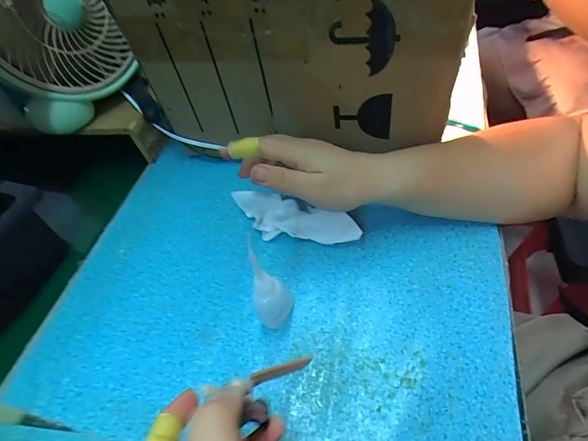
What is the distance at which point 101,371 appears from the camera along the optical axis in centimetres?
32.1

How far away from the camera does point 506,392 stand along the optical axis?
0.26m

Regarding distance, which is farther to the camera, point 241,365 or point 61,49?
point 61,49

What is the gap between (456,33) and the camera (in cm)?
28.7

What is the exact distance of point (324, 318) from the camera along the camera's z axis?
1.047ft

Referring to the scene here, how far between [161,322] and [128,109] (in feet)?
0.95

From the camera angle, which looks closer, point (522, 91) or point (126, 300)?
point (126, 300)

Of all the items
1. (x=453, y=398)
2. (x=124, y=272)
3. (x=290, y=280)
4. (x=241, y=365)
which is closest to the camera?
(x=453, y=398)

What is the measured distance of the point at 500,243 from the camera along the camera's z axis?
0.34 m

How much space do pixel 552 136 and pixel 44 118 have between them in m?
0.55

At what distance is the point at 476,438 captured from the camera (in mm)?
249

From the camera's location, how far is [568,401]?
336 mm

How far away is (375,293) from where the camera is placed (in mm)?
327

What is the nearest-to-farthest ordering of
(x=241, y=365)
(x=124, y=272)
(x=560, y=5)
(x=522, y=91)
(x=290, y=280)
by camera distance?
(x=241, y=365) → (x=290, y=280) → (x=124, y=272) → (x=560, y=5) → (x=522, y=91)

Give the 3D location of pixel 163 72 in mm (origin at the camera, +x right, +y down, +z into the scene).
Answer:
(-138, -157, 376)

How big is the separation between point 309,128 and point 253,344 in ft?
0.76

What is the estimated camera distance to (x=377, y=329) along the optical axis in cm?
30.5

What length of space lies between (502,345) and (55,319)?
0.42 metres

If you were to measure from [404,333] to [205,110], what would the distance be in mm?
316

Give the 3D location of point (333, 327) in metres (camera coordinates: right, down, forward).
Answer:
(0.035, 0.094, 0.313)

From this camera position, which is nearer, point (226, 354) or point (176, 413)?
point (176, 413)

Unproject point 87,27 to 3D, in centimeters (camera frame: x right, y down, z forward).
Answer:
(-23.4, -22.0, 40.5)

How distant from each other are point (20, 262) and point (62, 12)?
0.27m
